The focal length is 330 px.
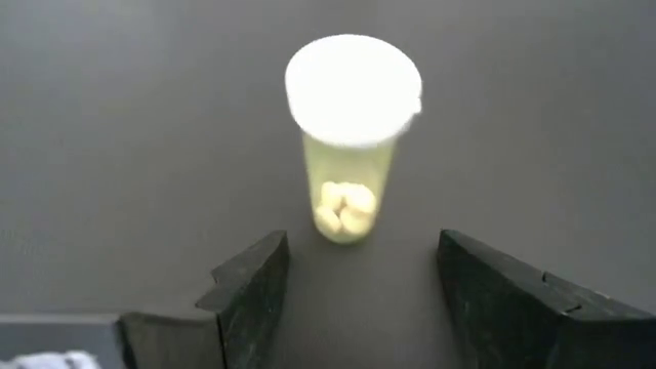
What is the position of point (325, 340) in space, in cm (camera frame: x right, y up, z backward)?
(-0.1, -4.4, -9.5)

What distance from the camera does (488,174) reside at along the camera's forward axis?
0.124m

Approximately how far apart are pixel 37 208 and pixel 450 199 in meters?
0.150

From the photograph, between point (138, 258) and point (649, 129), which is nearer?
point (138, 258)

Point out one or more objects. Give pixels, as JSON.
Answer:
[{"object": "pale yellow-green medicine bottle", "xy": [354, 134]}]

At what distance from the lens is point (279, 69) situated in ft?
0.515

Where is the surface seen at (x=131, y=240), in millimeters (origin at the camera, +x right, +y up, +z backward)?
(-68, -18, -112)

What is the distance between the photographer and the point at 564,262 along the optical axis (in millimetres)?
106

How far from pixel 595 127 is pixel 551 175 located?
0.035 metres

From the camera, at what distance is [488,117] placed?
0.139 m

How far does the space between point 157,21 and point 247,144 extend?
4.18 inches

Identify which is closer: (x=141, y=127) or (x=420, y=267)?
(x=420, y=267)

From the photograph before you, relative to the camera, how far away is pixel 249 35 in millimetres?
172

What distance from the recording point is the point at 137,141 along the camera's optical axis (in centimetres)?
13.5

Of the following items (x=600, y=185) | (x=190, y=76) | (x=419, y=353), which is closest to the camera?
(x=419, y=353)

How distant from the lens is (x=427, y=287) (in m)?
0.102

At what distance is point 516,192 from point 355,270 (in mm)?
66

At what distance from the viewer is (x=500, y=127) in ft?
0.447
